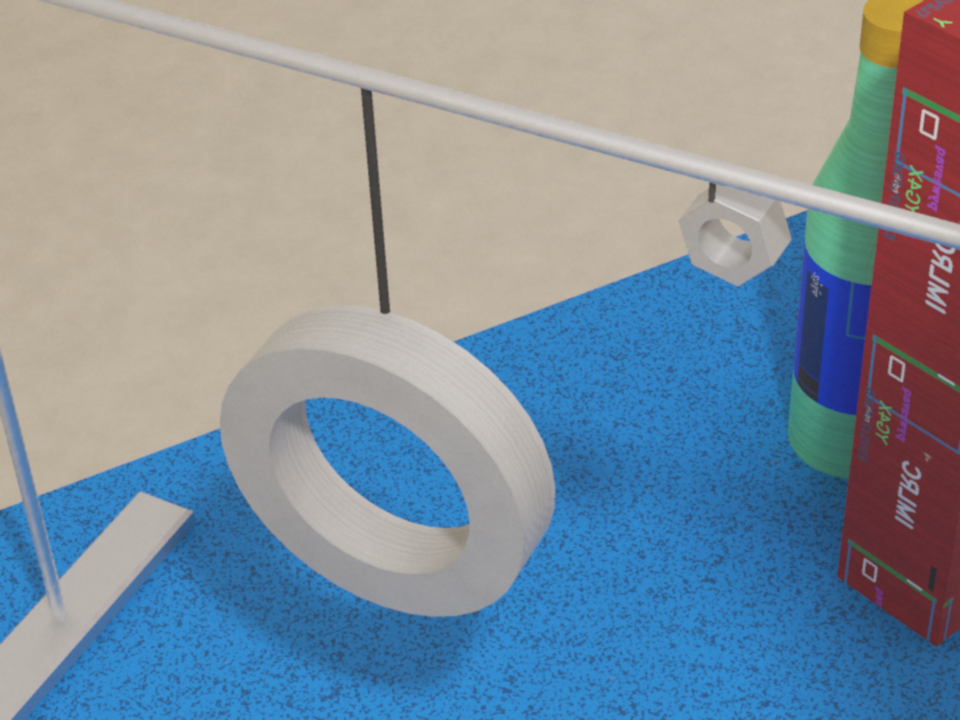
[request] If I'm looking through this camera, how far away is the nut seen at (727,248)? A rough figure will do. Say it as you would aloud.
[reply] fifty-seven centimetres
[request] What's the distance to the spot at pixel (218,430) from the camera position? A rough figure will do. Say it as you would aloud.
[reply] ninety-seven centimetres
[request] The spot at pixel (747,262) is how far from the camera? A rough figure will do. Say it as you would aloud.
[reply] fifty-six centimetres
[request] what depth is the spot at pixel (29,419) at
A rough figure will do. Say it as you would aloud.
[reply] two hundred twenty-eight centimetres
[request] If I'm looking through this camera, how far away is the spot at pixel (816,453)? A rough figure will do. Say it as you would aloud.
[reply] ninety-three centimetres
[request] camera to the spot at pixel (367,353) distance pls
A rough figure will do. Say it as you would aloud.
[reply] sixty-three centimetres
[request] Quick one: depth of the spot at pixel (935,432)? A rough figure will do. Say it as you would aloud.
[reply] seventy-nine centimetres
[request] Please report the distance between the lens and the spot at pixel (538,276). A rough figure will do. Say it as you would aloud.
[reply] two hundred forty-four centimetres
